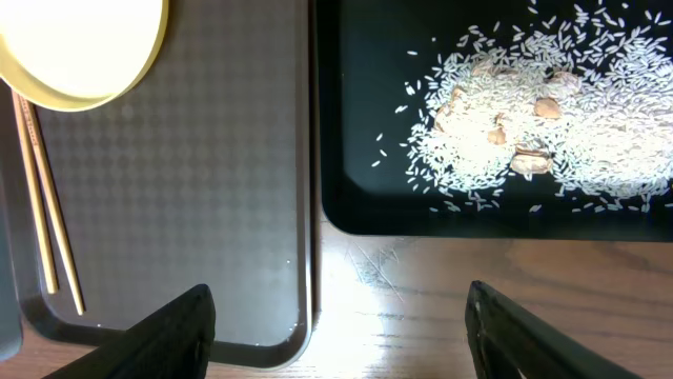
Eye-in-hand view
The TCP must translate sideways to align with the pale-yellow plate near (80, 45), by 8.7 in to the left.
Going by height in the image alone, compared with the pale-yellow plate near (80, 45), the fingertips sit lower.
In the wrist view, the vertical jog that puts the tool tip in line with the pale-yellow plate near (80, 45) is 2.4 in up.
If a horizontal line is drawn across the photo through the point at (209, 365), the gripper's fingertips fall above it.
